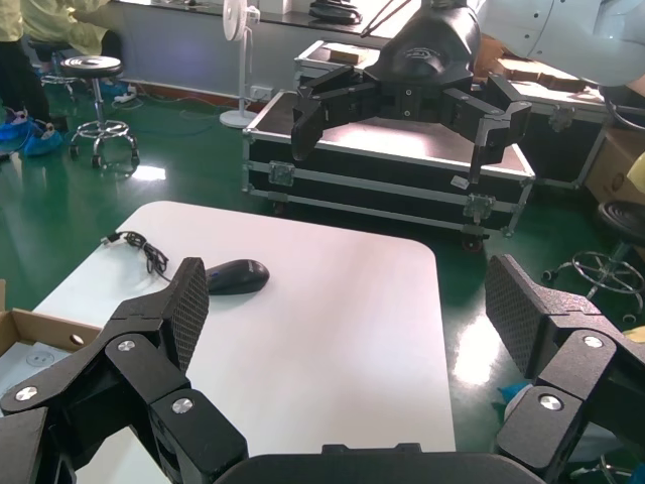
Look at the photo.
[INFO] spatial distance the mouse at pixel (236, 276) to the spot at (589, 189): 268.4 cm
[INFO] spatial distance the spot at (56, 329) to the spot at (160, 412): 52.9 cm
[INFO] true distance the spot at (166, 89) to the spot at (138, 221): 284.3 cm
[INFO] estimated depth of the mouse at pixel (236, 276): 65.3 cm
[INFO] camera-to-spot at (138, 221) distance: 79.6 cm
